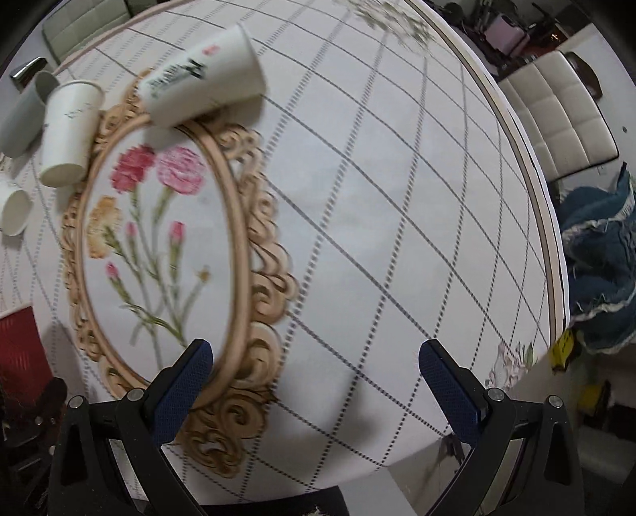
- the surface at (236, 338) z-depth (centimetres): 16
- the surface at (232, 135) depth (centimetres): 17
- the surface at (257, 471) range from camera (centimetres): 15
- deeper of the surface at (376, 370) and the surface at (383, 88): surface at (383, 88)
- measured depth of the surface at (492, 304) (centimetres): 20
